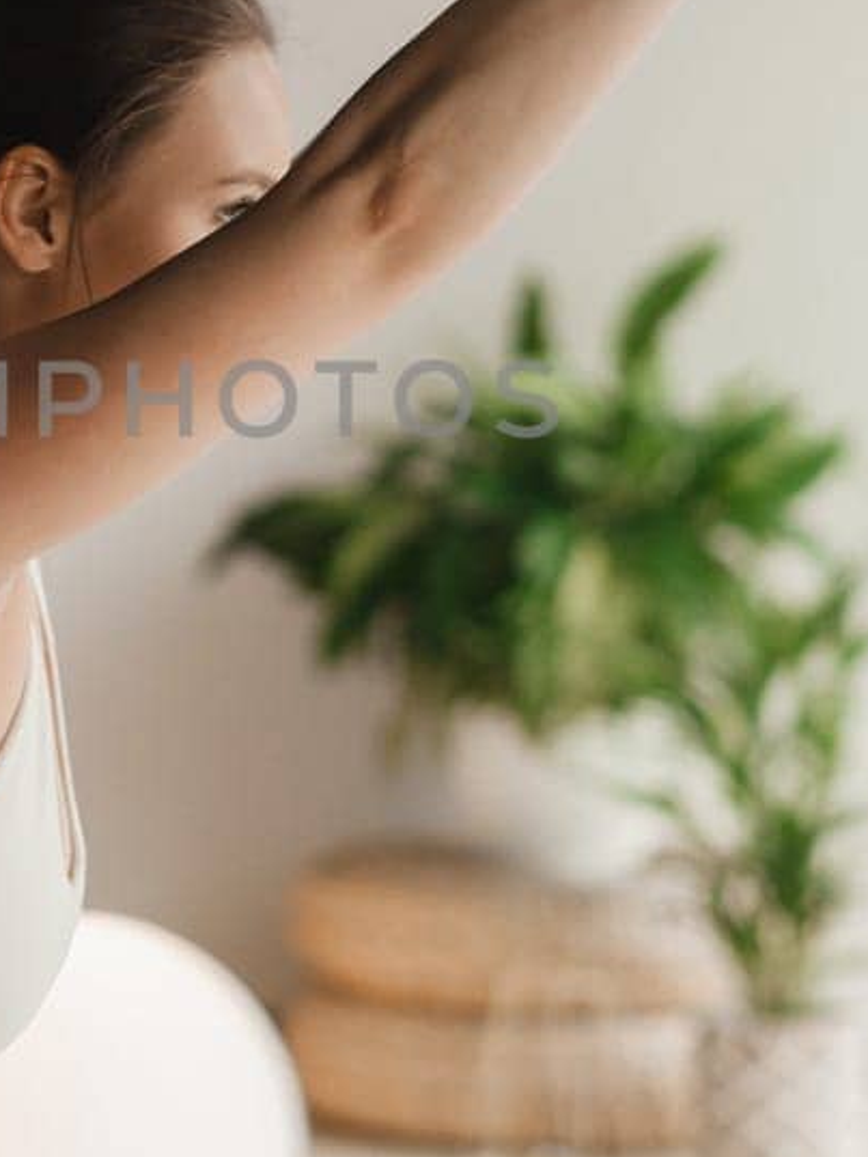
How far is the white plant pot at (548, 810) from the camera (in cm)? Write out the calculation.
Endpoints: (436, 814), (658, 814)
Real size ≈ 27.4 cm
Apparent size = 658 - 436 = 222 px
Focal length ≈ 3330 px
Depth = focal length · real size / apparent size = 3330 · 27.4 / 222 = 411.0 cm
